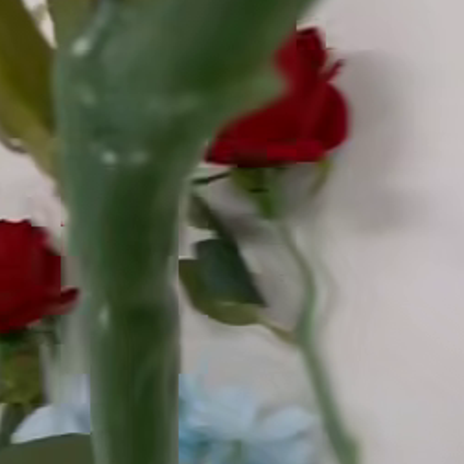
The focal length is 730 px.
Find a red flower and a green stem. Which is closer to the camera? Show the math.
Red flower: pixel (0, 275), depth ≈ 39.8 cm
Green stem: pixel (343, 446), depth ≈ 33.4 cm
Depths: 33.4 < 39.8
Answer: green stem
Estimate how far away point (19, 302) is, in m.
0.403
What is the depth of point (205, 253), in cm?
34.5
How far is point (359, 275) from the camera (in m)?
0.334
